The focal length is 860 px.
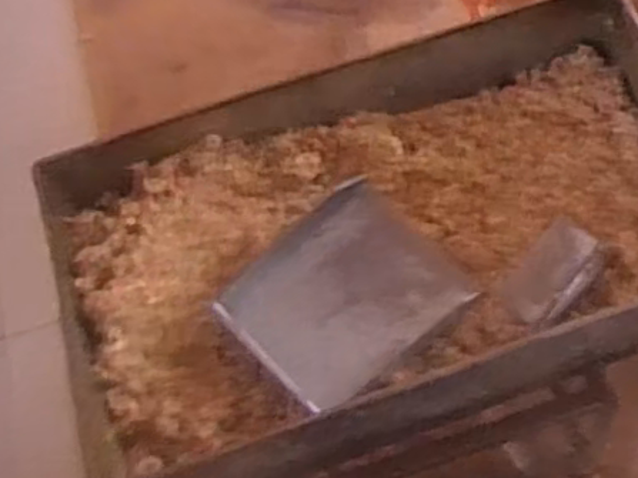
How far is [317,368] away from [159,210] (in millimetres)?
273

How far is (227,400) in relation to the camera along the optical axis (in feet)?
3.391

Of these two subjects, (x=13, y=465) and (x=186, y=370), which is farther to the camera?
(x=13, y=465)

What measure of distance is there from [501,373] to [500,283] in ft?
0.393

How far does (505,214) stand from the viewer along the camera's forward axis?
110.7 centimetres

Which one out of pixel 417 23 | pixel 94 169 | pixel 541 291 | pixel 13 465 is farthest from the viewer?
pixel 417 23

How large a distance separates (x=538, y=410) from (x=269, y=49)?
4.073ft

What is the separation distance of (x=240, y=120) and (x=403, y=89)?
212 mm

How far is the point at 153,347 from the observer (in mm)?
1044

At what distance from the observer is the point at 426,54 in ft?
3.692

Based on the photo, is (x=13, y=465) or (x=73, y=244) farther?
(x=13, y=465)

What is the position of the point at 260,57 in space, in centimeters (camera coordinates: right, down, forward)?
(-12.7, -42.0, 210.8)

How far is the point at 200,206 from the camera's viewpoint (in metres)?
1.124

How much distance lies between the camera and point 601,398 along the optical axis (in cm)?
117.3

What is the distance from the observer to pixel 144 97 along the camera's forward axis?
2.103 metres

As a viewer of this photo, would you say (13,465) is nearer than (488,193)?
No

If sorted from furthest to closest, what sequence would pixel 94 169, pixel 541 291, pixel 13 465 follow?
1. pixel 13 465
2. pixel 94 169
3. pixel 541 291

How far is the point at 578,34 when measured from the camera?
109.4 centimetres

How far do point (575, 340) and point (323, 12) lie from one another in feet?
4.230

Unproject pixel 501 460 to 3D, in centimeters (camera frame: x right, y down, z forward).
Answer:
(32.2, 39.4, 148.1)

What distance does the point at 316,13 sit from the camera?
2.072 m

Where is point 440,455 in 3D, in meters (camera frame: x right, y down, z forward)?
(0.167, 0.301, 1.168)

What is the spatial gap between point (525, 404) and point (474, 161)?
33.0cm
